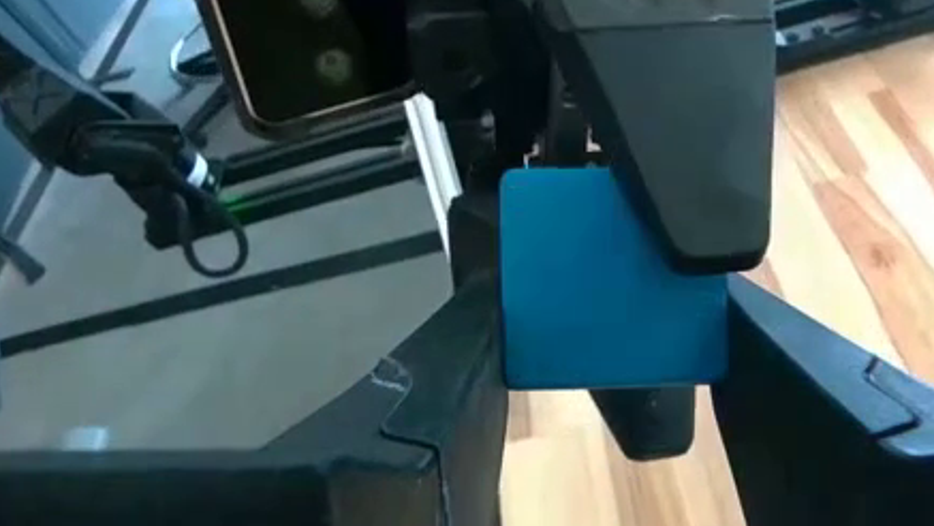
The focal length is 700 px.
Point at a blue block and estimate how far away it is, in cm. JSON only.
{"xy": [616, 323], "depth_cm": 9.5}
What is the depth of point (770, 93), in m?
0.087
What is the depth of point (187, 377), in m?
1.515
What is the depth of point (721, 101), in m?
0.086
